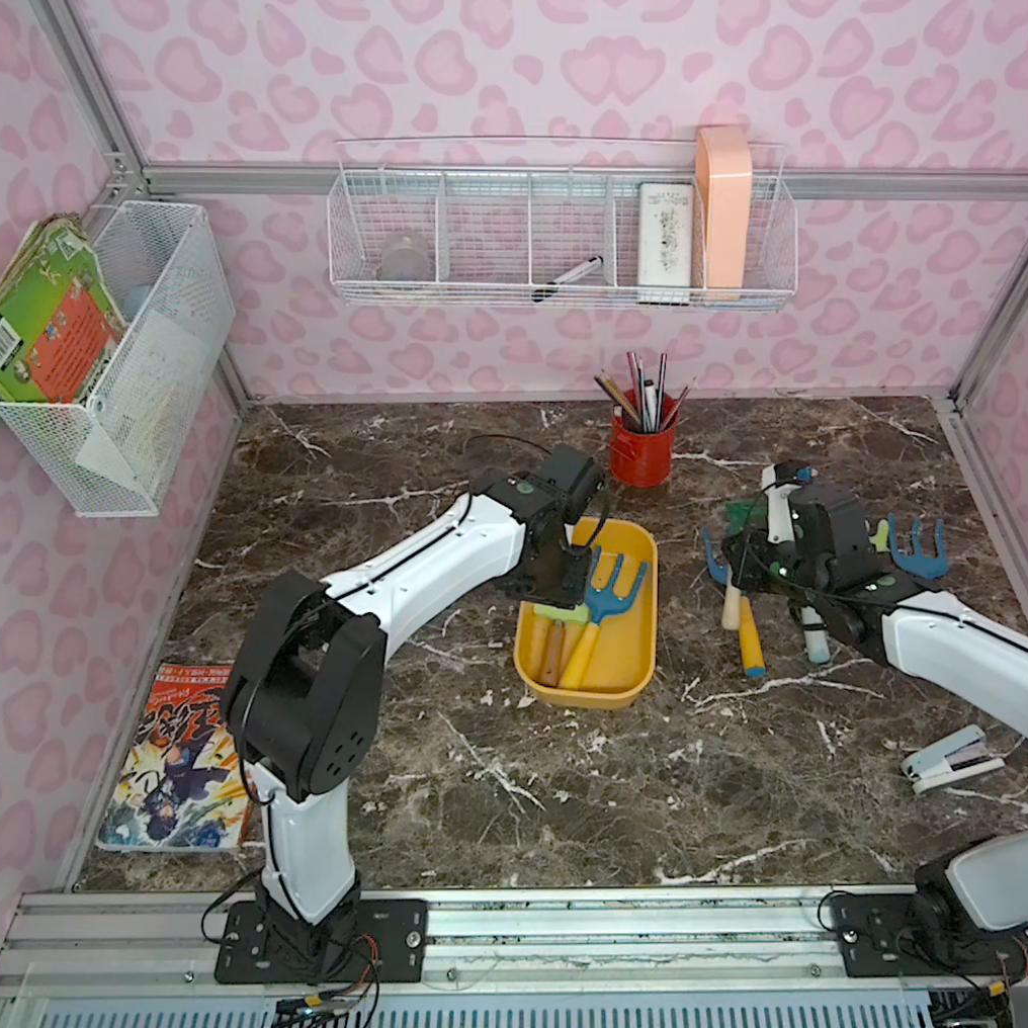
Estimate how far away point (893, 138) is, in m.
0.95
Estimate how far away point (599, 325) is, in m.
1.18
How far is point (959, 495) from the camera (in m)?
1.11
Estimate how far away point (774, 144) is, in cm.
95.7
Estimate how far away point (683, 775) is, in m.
0.85
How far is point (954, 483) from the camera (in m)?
1.12
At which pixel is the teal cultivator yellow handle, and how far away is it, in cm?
(919, 562), 103.7 cm
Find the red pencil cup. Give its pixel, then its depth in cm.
(640, 443), 107.1 cm
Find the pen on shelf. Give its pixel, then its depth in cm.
(593, 264), 100.7 cm
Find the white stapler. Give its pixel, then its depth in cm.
(965, 755), 84.7 cm
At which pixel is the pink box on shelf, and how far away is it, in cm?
(722, 150), 83.6 cm
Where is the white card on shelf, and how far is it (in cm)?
(667, 211), 93.7 cm
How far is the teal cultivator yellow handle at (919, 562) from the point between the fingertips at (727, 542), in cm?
31.7
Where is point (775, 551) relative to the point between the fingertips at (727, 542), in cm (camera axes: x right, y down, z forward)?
2.6, -0.2, -11.1
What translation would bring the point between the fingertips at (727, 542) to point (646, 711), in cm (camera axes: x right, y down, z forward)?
-10.0, 20.1, -0.9
